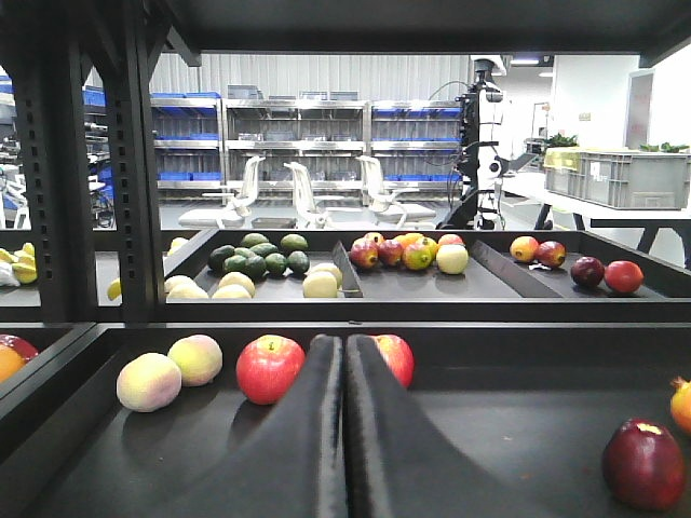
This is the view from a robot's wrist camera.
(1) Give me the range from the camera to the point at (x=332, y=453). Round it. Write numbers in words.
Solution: seven centimetres
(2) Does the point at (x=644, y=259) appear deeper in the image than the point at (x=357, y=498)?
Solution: yes
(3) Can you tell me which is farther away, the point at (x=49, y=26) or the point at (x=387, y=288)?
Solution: the point at (x=387, y=288)
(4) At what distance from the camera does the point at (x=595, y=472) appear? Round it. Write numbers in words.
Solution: sixty centimetres
